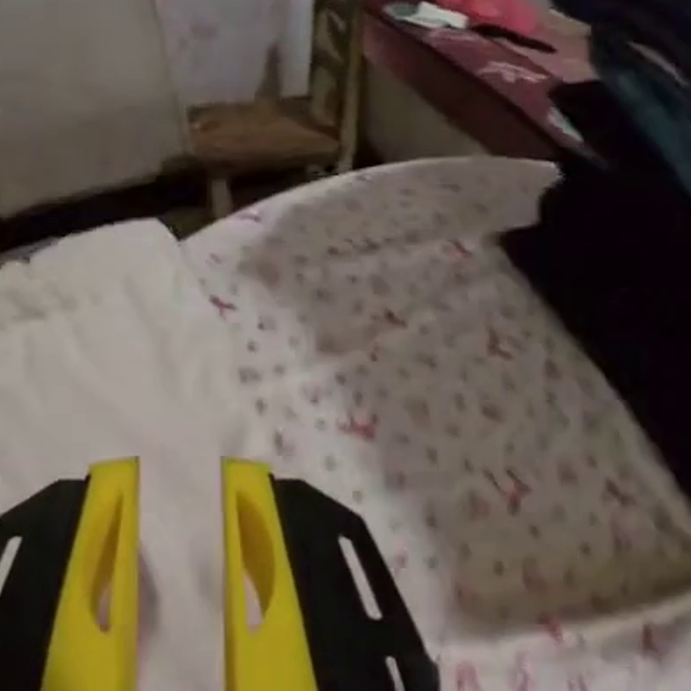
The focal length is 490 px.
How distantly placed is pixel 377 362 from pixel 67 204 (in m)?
1.933

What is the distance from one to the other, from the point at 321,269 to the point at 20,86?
5.397ft

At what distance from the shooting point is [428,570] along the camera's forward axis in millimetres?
325

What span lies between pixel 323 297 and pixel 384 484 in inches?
7.53

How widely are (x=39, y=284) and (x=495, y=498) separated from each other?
0.391 metres

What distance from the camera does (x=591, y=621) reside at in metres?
0.319

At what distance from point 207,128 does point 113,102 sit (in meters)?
0.483

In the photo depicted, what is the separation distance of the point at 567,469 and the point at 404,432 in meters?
0.142

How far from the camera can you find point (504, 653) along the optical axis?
11.69 inches

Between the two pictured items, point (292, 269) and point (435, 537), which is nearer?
point (435, 537)

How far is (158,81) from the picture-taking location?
163.7 cm

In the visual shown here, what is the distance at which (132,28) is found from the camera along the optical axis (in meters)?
1.416

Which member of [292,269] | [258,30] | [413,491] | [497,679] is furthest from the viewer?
[258,30]

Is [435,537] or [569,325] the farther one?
[569,325]

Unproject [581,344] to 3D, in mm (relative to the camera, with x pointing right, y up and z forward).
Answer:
(234, 10, 484)

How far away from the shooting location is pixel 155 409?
361mm

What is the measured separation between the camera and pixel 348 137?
1412 mm

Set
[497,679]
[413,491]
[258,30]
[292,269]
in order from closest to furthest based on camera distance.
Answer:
[497,679] < [413,491] < [292,269] < [258,30]

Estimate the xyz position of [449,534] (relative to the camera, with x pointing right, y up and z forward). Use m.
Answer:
(0.081, -0.130, 0.344)

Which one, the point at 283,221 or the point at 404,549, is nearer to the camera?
the point at 404,549

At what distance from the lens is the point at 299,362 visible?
0.422 m

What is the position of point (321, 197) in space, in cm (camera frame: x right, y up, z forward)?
(-2.1, 17.0, 57.6)

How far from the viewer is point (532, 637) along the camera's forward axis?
1.005 ft
